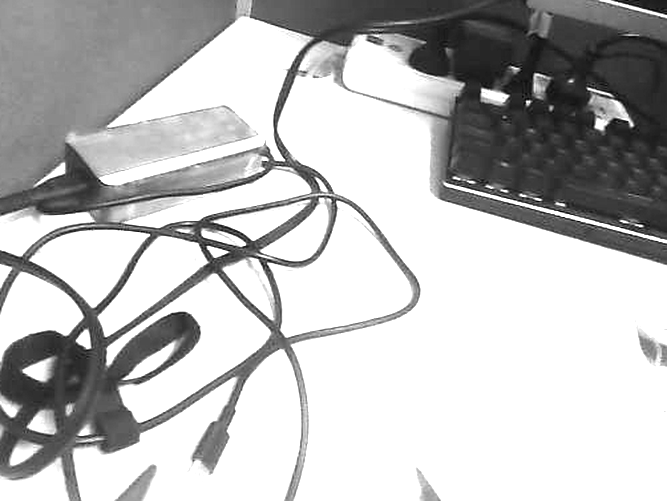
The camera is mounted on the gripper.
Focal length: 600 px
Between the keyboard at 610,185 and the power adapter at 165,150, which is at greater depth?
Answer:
the keyboard
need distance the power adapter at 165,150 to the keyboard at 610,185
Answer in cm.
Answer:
29.7 cm
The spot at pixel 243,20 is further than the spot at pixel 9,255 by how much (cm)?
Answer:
38.2 cm
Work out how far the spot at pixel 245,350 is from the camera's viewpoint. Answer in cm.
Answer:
28.2 cm
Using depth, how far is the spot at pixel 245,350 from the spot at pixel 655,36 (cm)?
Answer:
33.4 cm
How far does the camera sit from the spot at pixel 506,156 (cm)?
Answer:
42.5 cm
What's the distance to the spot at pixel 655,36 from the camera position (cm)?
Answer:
39.3 cm
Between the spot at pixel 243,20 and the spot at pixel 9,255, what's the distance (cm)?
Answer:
45.4 cm
